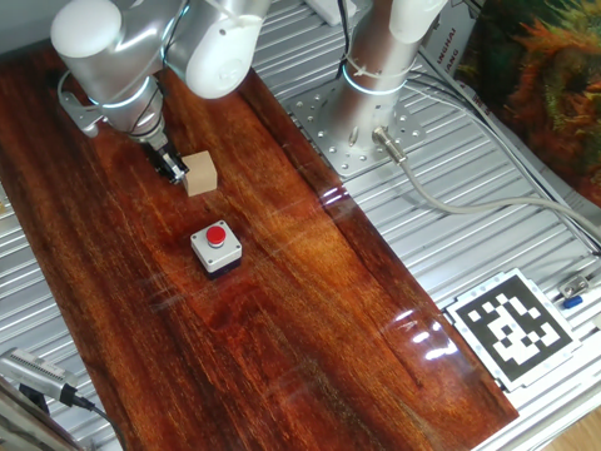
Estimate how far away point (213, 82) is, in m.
0.747
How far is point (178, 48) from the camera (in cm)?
74.4
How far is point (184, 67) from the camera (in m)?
0.744
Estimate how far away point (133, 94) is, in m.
0.832
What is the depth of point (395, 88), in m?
1.082
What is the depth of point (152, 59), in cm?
78.5
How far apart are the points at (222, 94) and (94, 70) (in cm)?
17.3
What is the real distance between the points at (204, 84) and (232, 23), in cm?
8.4
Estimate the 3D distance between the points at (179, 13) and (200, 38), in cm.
5.8
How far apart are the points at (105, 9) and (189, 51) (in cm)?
11.5
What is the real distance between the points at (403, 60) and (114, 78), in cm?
52.6
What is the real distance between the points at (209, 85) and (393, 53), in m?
0.412
